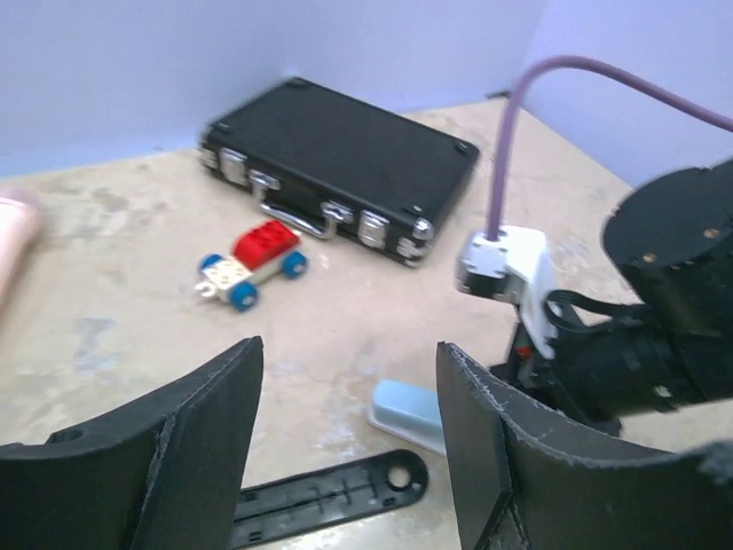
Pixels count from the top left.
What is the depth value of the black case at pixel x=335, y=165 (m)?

0.50 meters, roughly.

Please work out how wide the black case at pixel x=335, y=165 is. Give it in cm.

Probably around 29 centimeters.

